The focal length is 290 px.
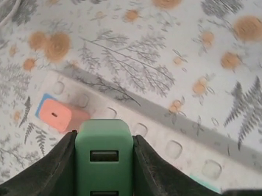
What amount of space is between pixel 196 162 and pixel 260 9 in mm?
179

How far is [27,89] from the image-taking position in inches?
16.93

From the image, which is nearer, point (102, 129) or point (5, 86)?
point (102, 129)

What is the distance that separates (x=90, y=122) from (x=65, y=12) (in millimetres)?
331

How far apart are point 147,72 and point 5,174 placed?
0.262 meters

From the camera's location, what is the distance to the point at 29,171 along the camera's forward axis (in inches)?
3.54

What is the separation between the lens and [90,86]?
0.388 metres

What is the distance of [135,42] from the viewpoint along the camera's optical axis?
1.227 ft

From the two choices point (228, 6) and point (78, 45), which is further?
point (78, 45)

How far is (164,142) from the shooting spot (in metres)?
0.307

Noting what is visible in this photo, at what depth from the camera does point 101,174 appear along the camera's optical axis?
12.3cm

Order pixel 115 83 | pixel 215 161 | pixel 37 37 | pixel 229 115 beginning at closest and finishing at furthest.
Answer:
pixel 215 161, pixel 229 115, pixel 115 83, pixel 37 37

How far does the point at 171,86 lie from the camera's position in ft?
1.135

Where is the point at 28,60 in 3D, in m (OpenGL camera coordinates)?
(-0.159, 0.058, -0.439)

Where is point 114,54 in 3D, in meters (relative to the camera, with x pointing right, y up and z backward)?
(-0.022, 0.057, -0.382)

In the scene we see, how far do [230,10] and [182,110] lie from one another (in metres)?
0.125

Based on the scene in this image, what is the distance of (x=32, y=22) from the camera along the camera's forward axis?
0.448 meters

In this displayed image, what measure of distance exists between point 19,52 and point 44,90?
0.113 m

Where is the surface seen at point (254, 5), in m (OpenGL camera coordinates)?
(0.134, 0.101, -0.326)

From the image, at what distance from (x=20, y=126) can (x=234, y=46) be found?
0.311 m

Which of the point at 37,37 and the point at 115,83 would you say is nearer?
the point at 115,83

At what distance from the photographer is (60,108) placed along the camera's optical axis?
1.029ft

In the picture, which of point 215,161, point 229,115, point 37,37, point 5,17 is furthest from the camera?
point 5,17
